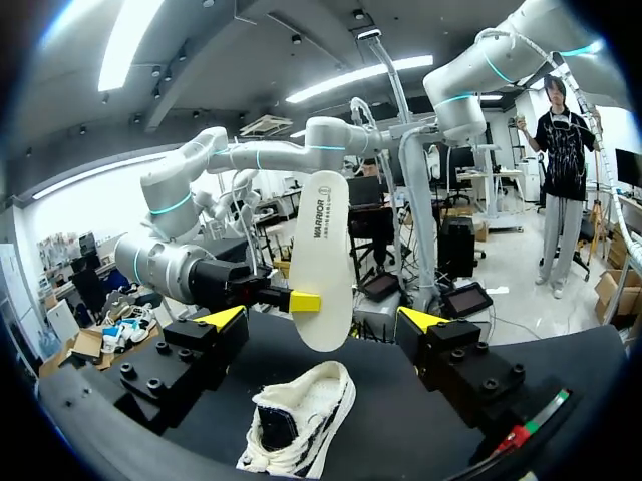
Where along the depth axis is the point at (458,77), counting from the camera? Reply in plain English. The point at (458,77) is at a depth of 28.7 centimeters.
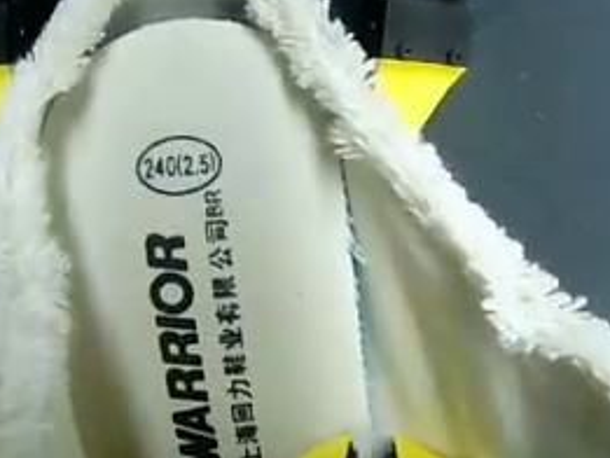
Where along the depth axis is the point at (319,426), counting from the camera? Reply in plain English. The point at (319,426) is at a depth of 9.8 centimeters.
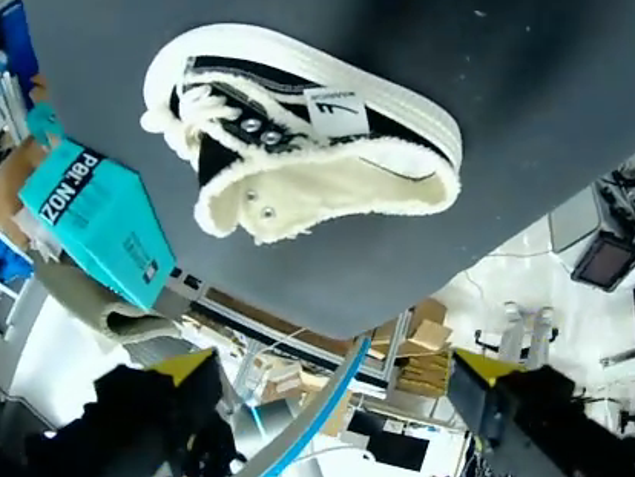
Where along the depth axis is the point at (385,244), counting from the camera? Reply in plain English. The point at (385,244) is at a depth of 36.4 centimeters.
